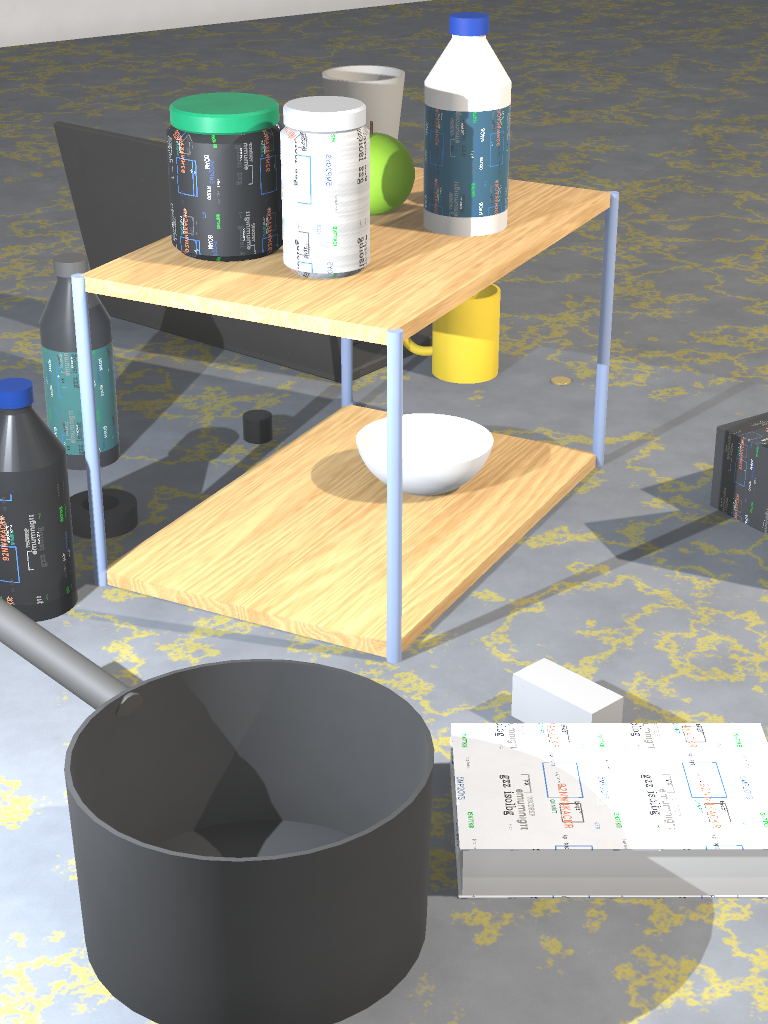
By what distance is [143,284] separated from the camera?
1261mm

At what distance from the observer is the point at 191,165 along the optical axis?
128.0 centimetres

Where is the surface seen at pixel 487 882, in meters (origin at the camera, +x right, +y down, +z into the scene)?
(0.060, 0.215, 1.021)

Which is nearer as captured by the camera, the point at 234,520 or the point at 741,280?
the point at 234,520

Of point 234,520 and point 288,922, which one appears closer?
point 288,922

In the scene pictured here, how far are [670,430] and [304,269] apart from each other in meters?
0.53

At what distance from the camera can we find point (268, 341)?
1822mm

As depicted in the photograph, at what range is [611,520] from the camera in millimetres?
1491

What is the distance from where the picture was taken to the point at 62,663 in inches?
40.62

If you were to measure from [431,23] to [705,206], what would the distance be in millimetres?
1487

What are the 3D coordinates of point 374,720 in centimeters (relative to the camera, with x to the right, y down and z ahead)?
(-0.6, 12.2, 102.9)

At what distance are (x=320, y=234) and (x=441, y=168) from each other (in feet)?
0.50

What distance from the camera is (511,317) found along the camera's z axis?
1.97 m

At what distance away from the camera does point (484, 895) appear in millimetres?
1025

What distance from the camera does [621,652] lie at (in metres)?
1.29

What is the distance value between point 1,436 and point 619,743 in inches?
19.70

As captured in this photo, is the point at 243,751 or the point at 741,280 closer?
the point at 243,751
